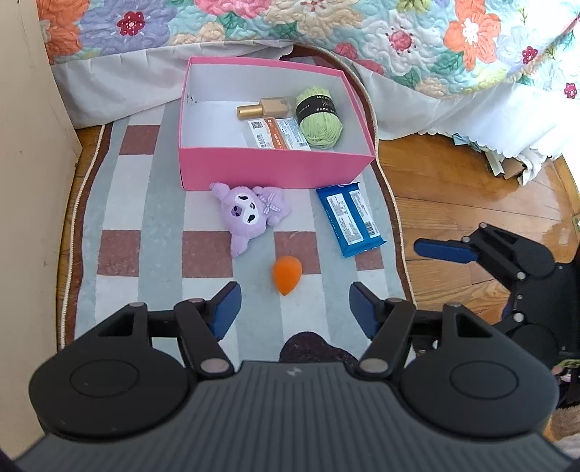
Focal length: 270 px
### How far back from the lens is the wood floor @ <453, 189>? Measure in m.
0.618m.

### camera to the flowered quilt @ <363, 33> distance pls
Measure in m.
0.369m.

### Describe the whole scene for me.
A pink-edged box with a few items inside sits on a striped and checked rug over a wooden floor, beside a bed with a floral quilt. A purple plush toy, a blue packet and a small orange object lie on the rug in front of the box. Black gripper parts fill the bottom of the view, and another black device is at the right.

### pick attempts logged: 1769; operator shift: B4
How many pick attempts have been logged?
1769 pick attempts have been logged.

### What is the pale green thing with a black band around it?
It looks like a ball of yarn with a black label wrapped around it.

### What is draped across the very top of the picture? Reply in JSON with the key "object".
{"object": "floral quilt"}

### what is distance between the wood floor @ <453, 189> and the purple plush toy @ <249, 212>
Measure in m.
0.546m.

### Which is farther out, the purple plush toy @ <249, 212> or the white-and-orange packet @ <277, 134>?
The white-and-orange packet.

